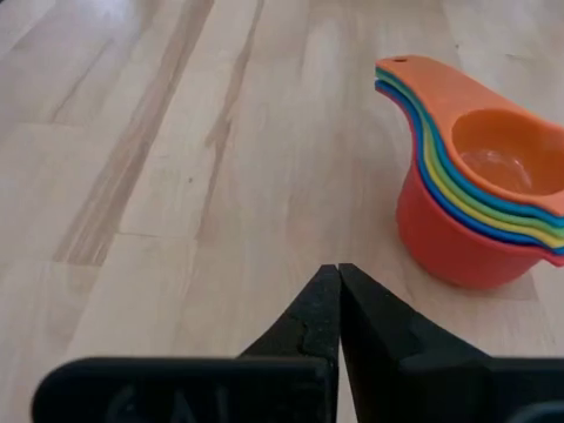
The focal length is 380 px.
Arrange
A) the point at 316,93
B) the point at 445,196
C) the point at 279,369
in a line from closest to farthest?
the point at 279,369 → the point at 445,196 → the point at 316,93

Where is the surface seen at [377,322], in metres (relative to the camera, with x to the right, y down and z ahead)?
(0.018, 0.020, 0.069)

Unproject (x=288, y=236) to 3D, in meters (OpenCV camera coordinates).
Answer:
(0.004, 0.014, 0.216)

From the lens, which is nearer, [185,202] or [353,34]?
[185,202]

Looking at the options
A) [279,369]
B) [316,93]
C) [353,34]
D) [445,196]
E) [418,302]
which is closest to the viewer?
[279,369]

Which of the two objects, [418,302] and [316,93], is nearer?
[418,302]

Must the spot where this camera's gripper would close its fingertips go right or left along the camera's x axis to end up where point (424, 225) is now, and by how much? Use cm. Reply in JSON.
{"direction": "right", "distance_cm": 5.5}

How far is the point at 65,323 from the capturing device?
183 millimetres

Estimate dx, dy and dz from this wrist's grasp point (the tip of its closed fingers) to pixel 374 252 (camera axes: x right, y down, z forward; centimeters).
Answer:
(3.7, 0.4, 10.4)

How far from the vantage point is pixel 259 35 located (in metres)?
0.342

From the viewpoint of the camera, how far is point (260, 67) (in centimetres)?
31.2

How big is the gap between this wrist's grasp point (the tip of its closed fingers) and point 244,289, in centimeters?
9.6

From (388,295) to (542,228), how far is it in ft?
0.365

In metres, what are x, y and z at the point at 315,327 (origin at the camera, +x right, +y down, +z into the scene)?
(0.006, 0.021, 0.067)

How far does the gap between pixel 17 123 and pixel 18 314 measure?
14.3 centimetres

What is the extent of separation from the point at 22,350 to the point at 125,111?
16.7cm

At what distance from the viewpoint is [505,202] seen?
0.508 ft

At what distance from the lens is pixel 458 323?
18.9 cm

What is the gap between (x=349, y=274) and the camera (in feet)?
0.315

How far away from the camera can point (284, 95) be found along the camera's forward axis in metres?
0.292

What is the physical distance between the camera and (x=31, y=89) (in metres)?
0.284

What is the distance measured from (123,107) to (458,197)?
232 mm

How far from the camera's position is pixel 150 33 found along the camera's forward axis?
336 millimetres

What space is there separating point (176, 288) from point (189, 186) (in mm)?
68

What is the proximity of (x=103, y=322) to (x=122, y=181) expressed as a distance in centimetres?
8.9

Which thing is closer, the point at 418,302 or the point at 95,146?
the point at 418,302

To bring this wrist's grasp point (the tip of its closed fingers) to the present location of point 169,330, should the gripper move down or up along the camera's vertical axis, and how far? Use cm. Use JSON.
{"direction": "down", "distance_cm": 3.8}
